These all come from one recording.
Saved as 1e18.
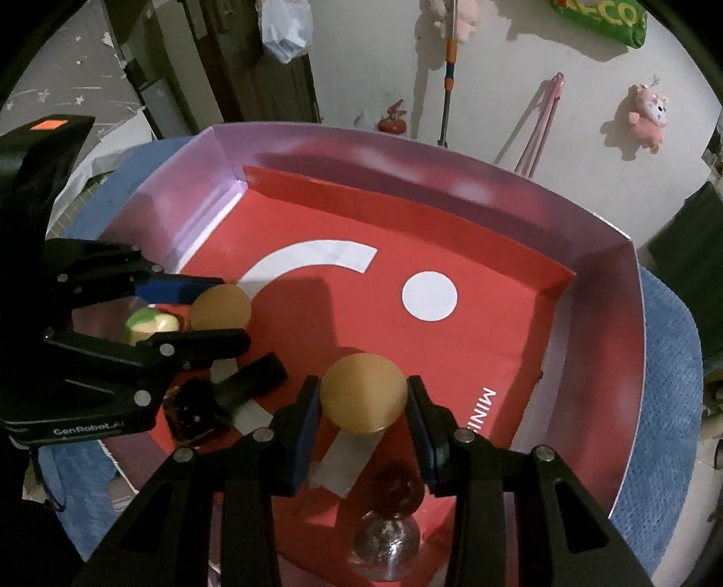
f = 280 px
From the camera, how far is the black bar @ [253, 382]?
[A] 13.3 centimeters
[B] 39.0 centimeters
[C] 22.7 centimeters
[A] 13.3 centimeters
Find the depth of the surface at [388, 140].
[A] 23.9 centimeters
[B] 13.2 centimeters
[B] 13.2 centimeters
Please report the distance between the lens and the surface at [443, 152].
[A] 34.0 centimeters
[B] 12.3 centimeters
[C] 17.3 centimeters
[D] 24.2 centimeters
[B] 12.3 centimeters
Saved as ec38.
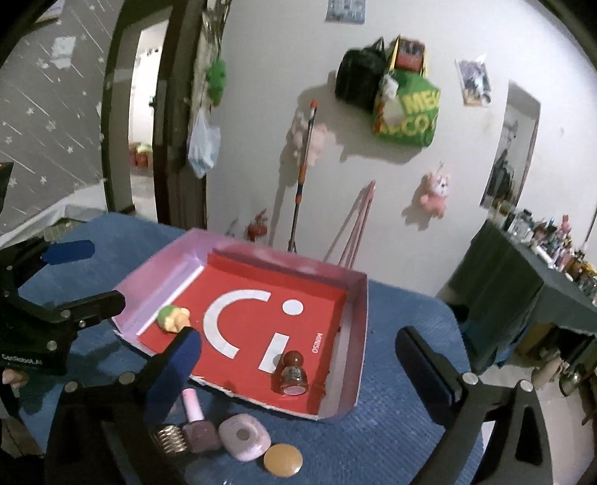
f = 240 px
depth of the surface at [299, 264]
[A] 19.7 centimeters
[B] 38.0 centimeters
[B] 38.0 centimeters
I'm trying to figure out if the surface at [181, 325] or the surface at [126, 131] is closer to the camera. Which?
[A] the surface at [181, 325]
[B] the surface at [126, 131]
[A] the surface at [181, 325]
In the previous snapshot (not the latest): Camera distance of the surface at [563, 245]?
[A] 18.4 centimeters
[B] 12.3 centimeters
[B] 12.3 centimeters
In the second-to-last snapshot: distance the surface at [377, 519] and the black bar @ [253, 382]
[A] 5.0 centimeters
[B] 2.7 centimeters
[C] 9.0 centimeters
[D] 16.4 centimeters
[C] 9.0 centimeters
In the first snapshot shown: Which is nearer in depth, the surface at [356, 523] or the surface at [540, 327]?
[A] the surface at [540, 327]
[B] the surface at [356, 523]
[B] the surface at [356, 523]
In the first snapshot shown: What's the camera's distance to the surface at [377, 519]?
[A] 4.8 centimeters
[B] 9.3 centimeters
[B] 9.3 centimeters
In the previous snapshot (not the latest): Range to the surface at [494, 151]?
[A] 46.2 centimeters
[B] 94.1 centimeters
[B] 94.1 centimeters
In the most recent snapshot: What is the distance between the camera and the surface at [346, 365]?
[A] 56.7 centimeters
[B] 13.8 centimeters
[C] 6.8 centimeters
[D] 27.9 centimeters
[D] 27.9 centimeters
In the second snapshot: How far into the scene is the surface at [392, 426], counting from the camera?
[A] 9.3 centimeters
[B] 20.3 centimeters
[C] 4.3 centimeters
[B] 20.3 centimeters
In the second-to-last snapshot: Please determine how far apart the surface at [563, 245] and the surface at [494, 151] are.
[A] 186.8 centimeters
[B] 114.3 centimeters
[B] 114.3 centimeters
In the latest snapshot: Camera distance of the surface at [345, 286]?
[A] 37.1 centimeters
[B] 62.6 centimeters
[A] 37.1 centimeters
